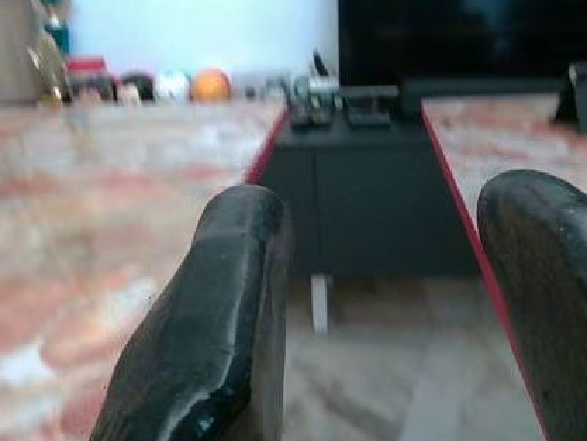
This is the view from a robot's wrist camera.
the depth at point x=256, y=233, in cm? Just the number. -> 7.7
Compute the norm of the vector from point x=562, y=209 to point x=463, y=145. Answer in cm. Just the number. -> 58.3
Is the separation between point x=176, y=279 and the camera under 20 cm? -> yep
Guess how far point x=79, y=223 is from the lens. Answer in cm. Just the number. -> 49.4
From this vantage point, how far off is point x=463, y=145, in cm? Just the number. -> 63.2
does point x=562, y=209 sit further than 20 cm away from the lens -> nope
